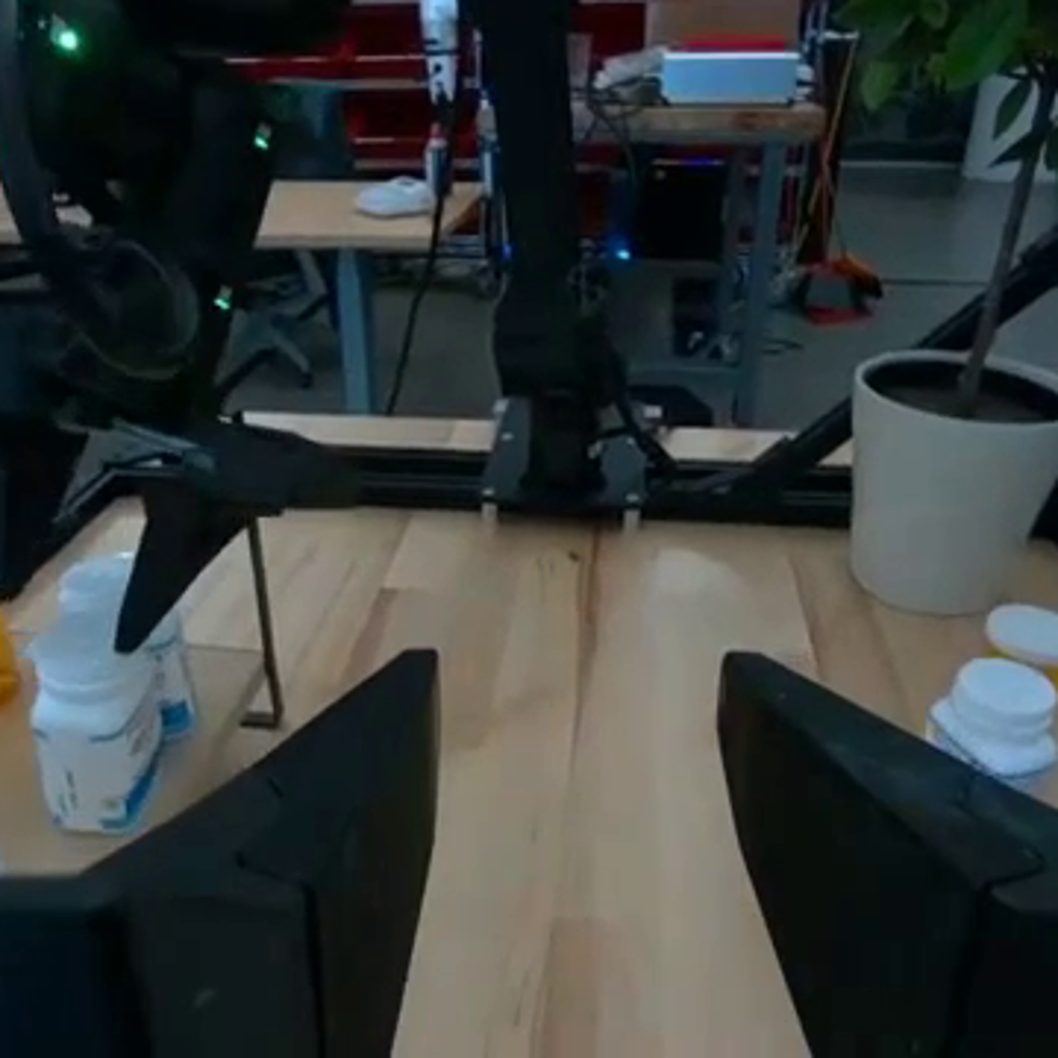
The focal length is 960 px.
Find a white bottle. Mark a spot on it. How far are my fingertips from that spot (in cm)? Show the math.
Where the fingertips would meet: at (597, 704), depth ≈ 11.0 cm
White bottle: at (95, 706), depth ≈ 36.3 cm
Ahead = object depth - fingertip depth = 36.3 - 11.0 = 25.3 cm
Right of the fingertips ≈ -16.9 cm
Down from the fingertips ≈ 4.5 cm
Straight-line distance = sqrt(ahead^2 + right^2 + down^2) = sqrt(25.3^2 + (-16.9)^2 + 4.5^2) = 30.8 cm
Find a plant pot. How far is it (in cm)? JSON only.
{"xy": [956, 474], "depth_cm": 55.3}
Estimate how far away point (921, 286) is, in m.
4.323
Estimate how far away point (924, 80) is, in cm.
47.4
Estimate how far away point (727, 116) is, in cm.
220.7
